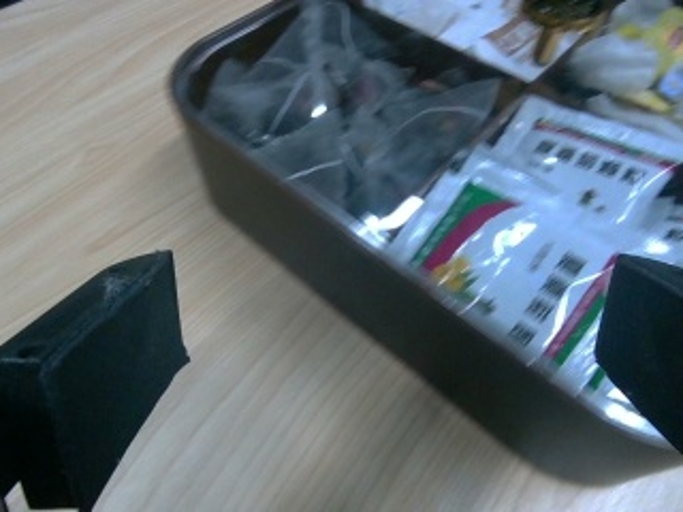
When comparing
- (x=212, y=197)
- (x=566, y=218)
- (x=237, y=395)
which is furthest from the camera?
(x=212, y=197)

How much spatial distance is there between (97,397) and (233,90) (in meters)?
0.171

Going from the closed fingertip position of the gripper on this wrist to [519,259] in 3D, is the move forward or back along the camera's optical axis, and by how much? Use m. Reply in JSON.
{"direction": "forward", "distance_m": 0.045}

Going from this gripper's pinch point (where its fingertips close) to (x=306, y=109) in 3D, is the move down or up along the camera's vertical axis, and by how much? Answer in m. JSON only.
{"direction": "up", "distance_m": 0.071}

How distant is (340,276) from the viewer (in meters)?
0.181

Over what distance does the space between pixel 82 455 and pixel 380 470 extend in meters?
0.128

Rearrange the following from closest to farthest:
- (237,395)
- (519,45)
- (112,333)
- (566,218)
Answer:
1. (112,333)
2. (566,218)
3. (237,395)
4. (519,45)

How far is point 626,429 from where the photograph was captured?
0.117 metres

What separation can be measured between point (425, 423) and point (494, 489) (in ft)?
0.107

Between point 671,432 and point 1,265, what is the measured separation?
10.42 inches

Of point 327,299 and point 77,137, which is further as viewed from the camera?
point 77,137

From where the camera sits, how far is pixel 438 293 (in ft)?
0.460

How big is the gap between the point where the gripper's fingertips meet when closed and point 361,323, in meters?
0.085

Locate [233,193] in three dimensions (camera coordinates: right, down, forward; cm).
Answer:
(-4.8, -2.8, 20.5)

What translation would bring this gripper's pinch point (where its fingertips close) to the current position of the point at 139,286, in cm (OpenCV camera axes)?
(-4.4, -0.2, -3.6)

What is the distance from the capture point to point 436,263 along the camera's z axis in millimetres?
170

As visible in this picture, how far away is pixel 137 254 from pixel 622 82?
0.243 metres

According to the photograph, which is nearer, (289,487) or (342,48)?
(289,487)

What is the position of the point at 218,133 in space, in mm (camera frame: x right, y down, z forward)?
(-48, -48, 181)

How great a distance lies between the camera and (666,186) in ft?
0.617

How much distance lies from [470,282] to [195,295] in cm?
12.3

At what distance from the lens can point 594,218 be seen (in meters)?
0.174

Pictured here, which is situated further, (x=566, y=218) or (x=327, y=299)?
(x=327, y=299)

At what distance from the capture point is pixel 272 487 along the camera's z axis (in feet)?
0.551

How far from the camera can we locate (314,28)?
0.784 feet

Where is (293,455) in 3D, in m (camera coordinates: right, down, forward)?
(-0.018, 0.075, 0.174)

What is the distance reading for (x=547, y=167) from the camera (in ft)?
0.630
